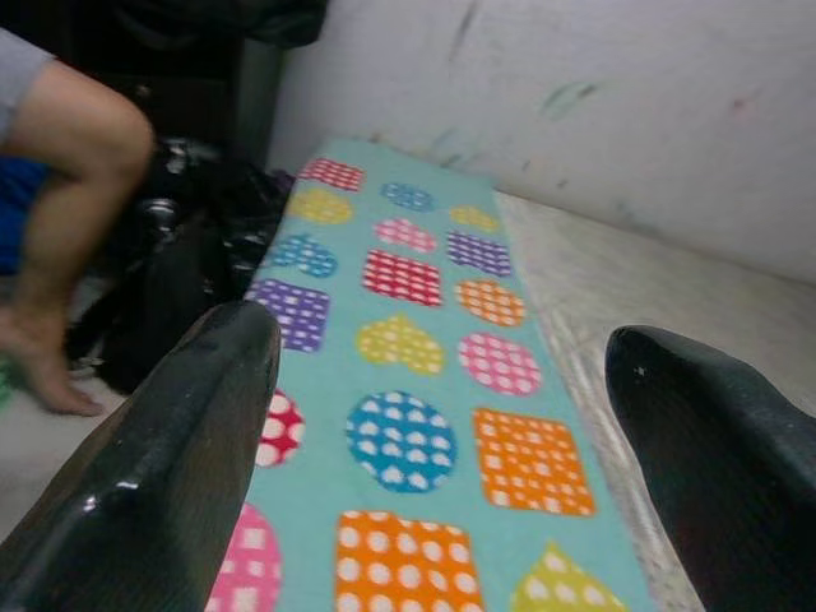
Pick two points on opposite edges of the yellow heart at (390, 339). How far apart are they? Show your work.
Physical size: about 12.1 cm
Endpoints: (359, 332), (442, 351)
Apparent size = sqrt((442 - 359)^2 + (351 - 332)^2) = 85 px
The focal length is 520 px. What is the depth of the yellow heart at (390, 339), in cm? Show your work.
Distance = focal length * physical size / apparent size = 520 * 12.1 / 85 = 74.0 cm
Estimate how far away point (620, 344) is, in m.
0.098
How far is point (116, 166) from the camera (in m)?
0.787
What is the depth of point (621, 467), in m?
0.667
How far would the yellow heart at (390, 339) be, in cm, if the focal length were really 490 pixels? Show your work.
Distance = focal length * physical size / apparent size = 490 * 12.1 / 85 = 69.8 cm
